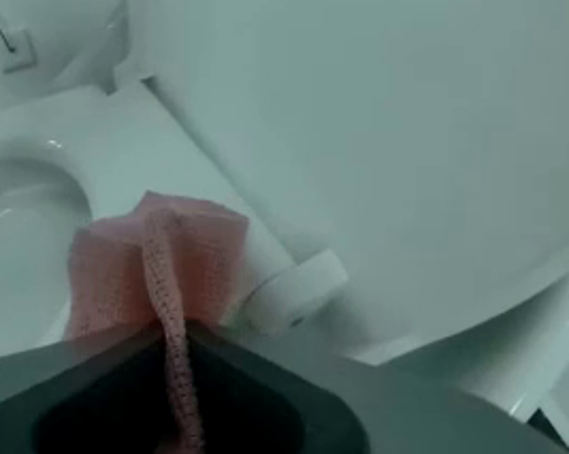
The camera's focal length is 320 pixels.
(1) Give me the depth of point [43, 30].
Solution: About 51.0 centimeters.
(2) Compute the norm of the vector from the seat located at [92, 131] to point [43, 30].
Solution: About 61.7 centimeters.
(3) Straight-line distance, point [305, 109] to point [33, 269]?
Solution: About 32.0 centimeters.
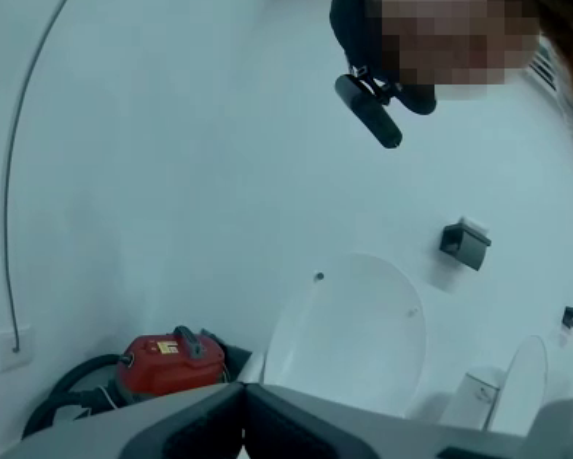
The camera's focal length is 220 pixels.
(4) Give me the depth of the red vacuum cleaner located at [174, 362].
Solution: About 42.0 centimeters.
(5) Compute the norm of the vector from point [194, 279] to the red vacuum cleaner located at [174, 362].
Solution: About 42.3 centimeters.
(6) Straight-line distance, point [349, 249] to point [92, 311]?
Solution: About 88.8 centimeters.
